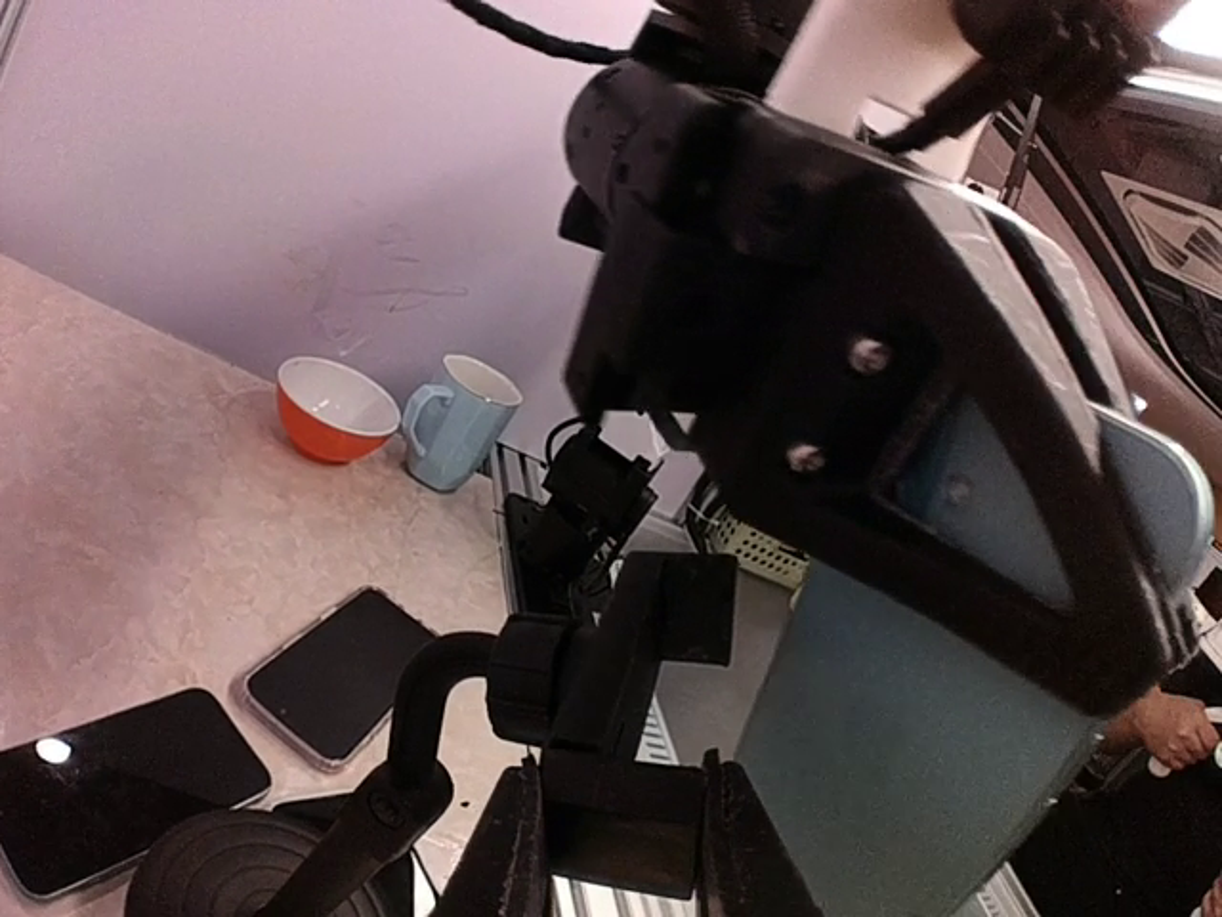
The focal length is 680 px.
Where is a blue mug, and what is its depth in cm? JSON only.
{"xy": [455, 415], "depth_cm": 57.8}
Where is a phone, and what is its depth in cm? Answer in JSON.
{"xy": [325, 692], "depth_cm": 34.7}
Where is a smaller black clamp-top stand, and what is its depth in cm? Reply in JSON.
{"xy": [587, 812], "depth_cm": 8.0}
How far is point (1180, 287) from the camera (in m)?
3.106
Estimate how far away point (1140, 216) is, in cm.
285.8
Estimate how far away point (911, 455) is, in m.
0.097
